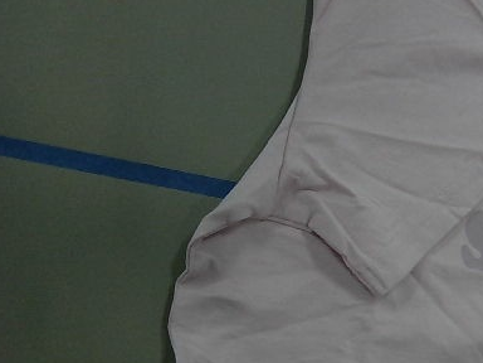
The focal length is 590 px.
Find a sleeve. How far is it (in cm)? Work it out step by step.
Location: (421, 109)
Opposite edges: (310, 38), (472, 209)
Size in pixels = sqrt((472 - 310)^2 + (209 - 38)^2) = 236 px
Real size: about 13.3 cm
Distance from the camera = focal length * real size / size in pixels = 590 * 13.3 / 236 = 33.2 cm
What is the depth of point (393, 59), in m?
0.34
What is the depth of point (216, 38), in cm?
31.9
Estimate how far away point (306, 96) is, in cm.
32.3
